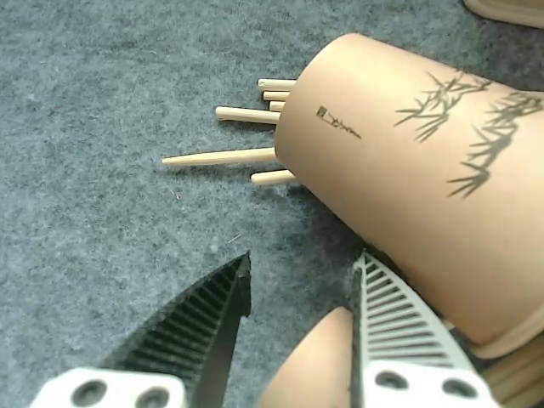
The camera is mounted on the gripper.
**Compare the depth of the surface at (6, 48) and the tipped paper cup at (407, 170). Which is farther?**
Looking at the surface at (6, 48) and the tipped paper cup at (407, 170), the one further back is the surface at (6, 48).

**Looking at this photo, what's the depth of the surface at (86, 62)?**
The surface at (86, 62) appears at a camera distance of 20.3 cm.

**Distance between the surface at (31, 137) and the tipped paper cup at (407, 170) please**
Going straight from the surface at (31, 137) to the tipped paper cup at (407, 170) covers 18.7 cm.

